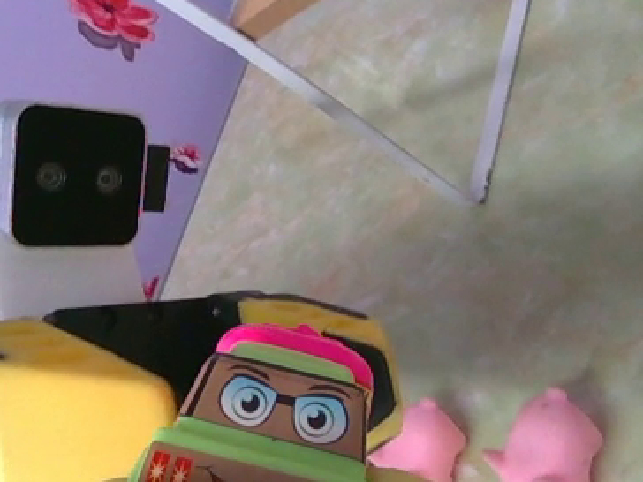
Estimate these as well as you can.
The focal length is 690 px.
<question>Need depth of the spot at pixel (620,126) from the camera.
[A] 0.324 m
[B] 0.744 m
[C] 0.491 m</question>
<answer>A</answer>
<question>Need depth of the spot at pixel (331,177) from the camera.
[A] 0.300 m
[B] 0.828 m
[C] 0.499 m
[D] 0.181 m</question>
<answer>C</answer>
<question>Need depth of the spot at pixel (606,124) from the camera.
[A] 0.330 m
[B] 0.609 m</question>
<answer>A</answer>
